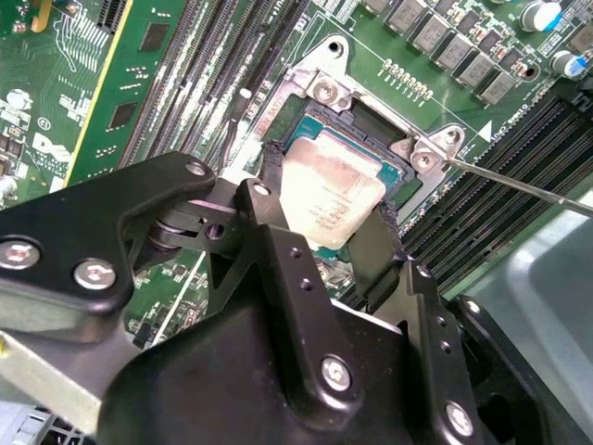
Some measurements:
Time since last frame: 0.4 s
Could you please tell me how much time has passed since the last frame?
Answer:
It has been 0.4 s since the last frame.
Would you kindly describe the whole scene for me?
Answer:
A black robotic gripper reaches over a green computer motherboard, with its fingers around a silver-topped processor at a metal-framed socket. Rows of dark memory slots run along both sides of the socket, and a green module stands on the left. Small electronic components are spread across the board.
From where the camera sits, does the surface at (x=132, y=19) lie nearer than the surface at (x=438, y=431)? Write 1 for yes and 0 for no.
Answer:
0
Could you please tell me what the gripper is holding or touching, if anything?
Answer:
A computer processor chip
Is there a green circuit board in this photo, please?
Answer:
Yes, there is a green circuit board in view.
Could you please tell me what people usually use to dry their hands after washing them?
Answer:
A towel
Find the distance between the cpu at (x=329, y=195) and the camera.
Answer:
141 mm
